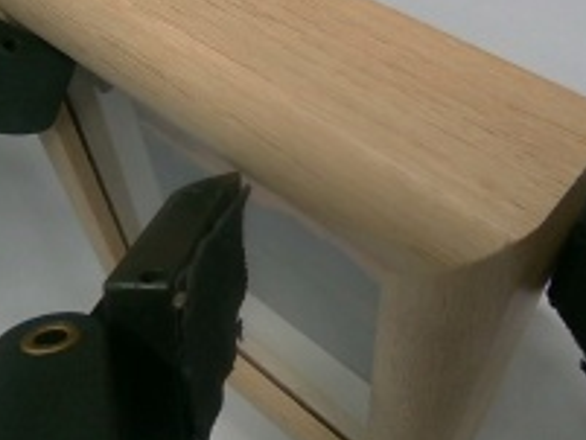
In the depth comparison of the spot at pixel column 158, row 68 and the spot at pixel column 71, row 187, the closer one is the spot at pixel column 158, row 68.
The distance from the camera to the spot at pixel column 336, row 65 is 8 cm.
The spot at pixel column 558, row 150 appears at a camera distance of 7 cm.
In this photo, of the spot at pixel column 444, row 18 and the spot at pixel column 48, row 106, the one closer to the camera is the spot at pixel column 48, row 106.
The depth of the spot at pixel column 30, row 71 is 12 cm.
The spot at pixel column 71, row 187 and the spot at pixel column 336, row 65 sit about 11 cm from each other.
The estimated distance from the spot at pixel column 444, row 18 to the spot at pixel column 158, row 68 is 22 cm.
